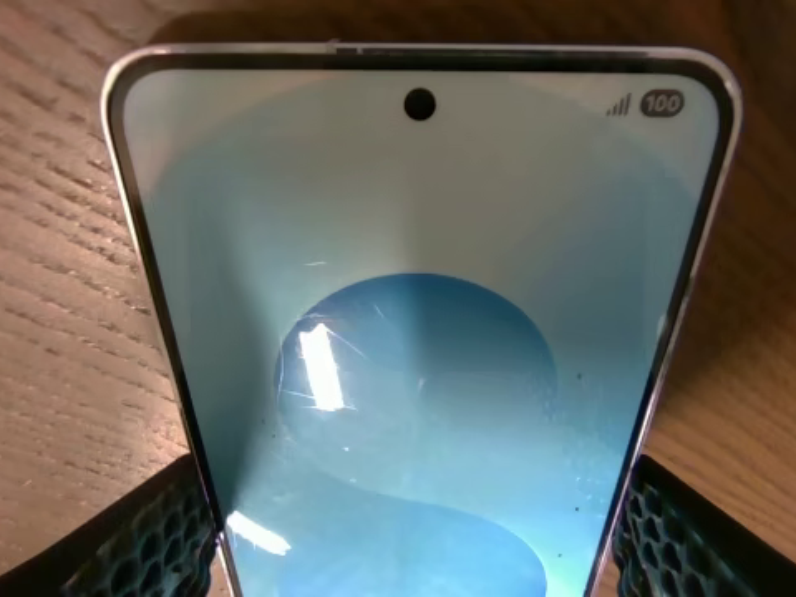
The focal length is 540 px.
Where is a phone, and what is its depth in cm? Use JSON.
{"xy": [420, 209], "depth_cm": 6.5}
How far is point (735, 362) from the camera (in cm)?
9.6
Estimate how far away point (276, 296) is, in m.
0.07
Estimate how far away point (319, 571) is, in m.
0.10
